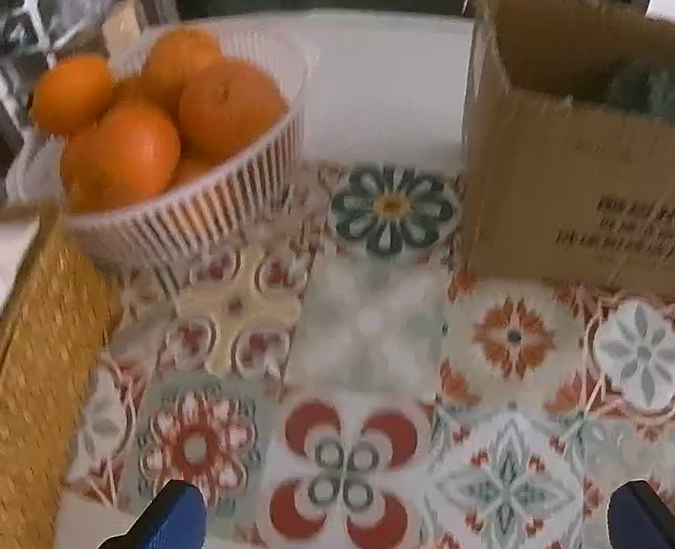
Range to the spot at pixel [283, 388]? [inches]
Depth: 11.7 inches.
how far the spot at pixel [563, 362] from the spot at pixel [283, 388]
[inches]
Estimated: 7.0 inches.
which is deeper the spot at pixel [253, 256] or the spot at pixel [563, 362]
The spot at pixel [253, 256] sits farther back.
